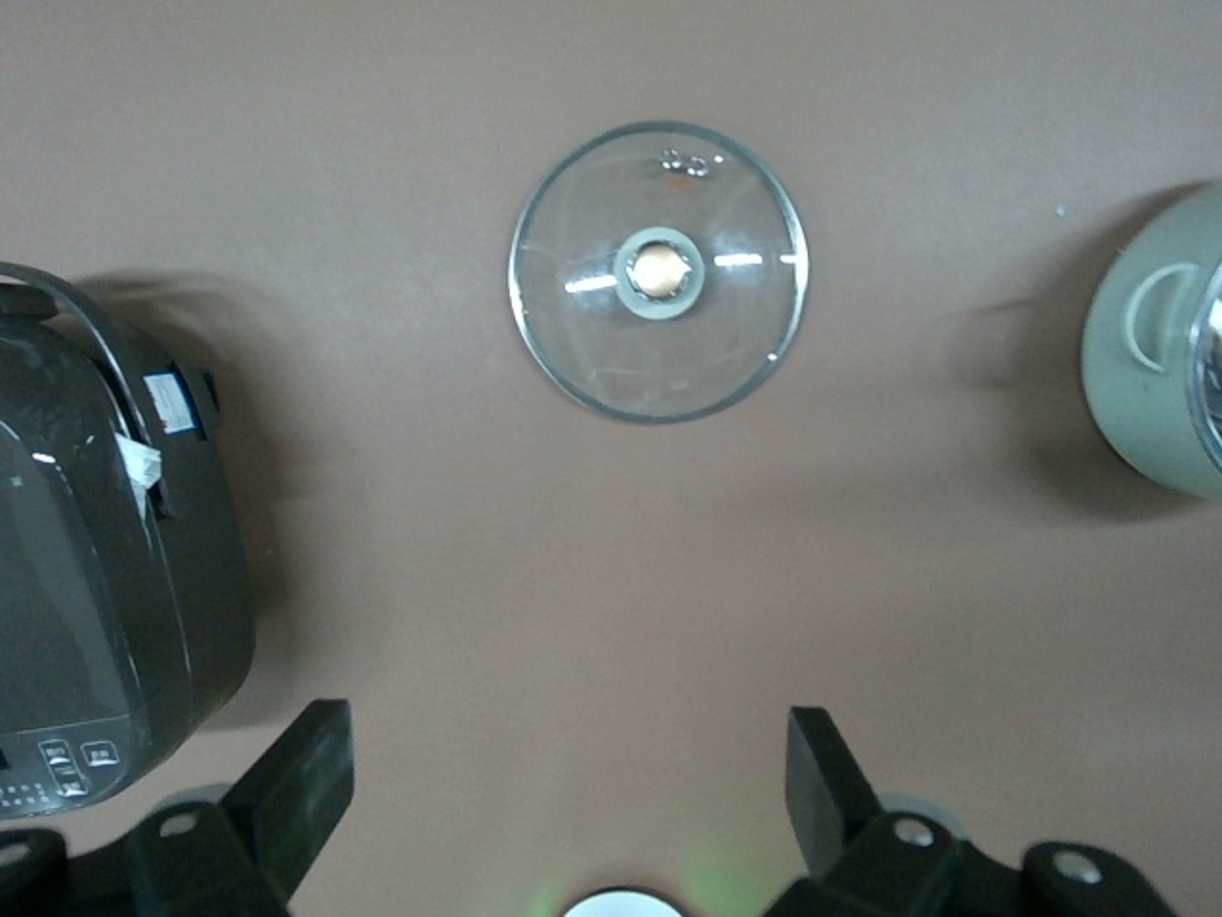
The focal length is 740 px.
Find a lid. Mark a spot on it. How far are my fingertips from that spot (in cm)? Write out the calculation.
Where the fingertips would meet: pixel (570, 746), depth ≈ 16.4 cm
Lid: pixel (659, 247), depth ≈ 59.1 cm
Forward = object depth − fingertip depth = 59.1 − 16.4 = 42.7 cm
Right of the fingertips ≈ 4.4 cm
Down from the fingertips ≈ -23.7 cm
Distance = √(forward² + right² + down²) = √(42.7² + 4.4² + (-23.7)²) = 49.0 cm
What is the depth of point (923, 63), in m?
0.58
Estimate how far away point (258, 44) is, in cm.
58.1
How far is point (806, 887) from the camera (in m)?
0.09
